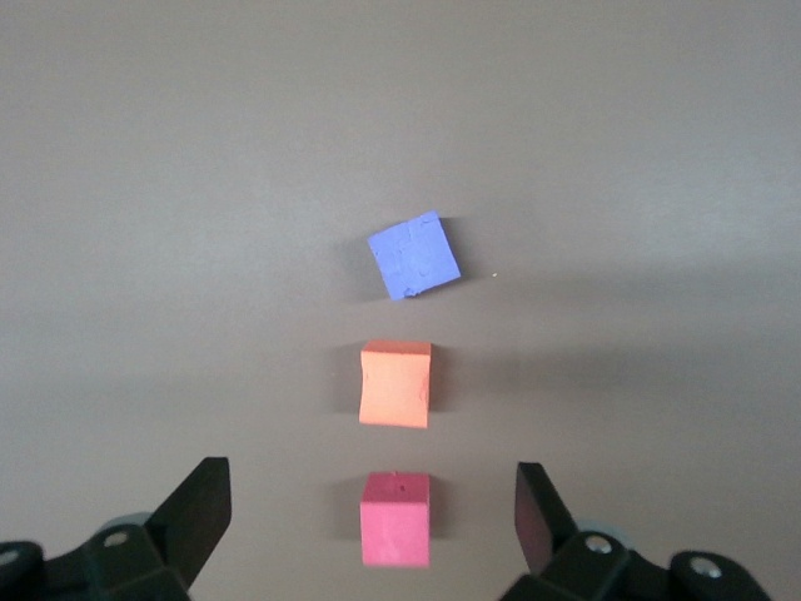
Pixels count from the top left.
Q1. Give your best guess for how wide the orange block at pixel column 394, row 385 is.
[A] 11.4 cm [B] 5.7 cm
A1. B

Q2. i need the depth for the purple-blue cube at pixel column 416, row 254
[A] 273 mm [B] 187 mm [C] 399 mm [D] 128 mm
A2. C

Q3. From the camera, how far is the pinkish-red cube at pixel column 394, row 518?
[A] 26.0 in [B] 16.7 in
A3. B

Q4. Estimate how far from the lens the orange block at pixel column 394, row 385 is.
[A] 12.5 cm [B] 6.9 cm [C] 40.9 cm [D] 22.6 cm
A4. C

